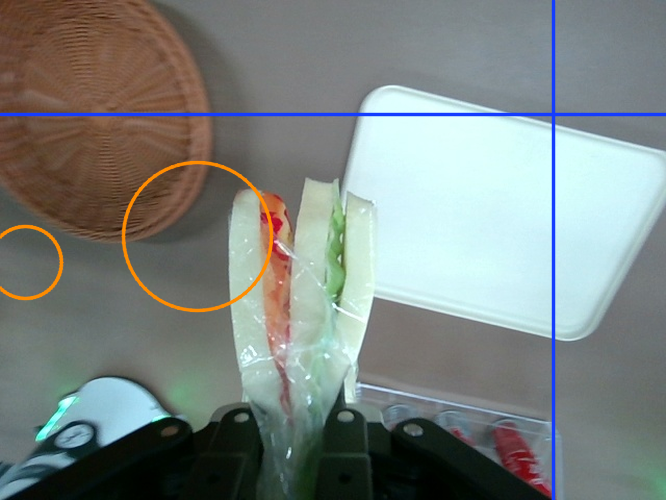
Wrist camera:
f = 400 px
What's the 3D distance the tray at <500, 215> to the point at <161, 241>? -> 45.2 cm
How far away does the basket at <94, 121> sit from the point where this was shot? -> 49.4 cm
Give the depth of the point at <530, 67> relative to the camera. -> 44.8 cm
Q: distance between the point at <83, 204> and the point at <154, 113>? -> 15.8 cm
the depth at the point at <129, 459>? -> 9.6 cm
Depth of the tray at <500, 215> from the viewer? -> 50.9 cm
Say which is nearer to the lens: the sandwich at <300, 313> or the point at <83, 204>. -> the sandwich at <300, 313>
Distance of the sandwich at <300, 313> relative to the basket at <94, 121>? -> 49.6 cm
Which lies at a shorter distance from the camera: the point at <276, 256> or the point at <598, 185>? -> the point at <276, 256>
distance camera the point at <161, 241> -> 55.6 cm
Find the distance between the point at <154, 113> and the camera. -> 48.4 cm
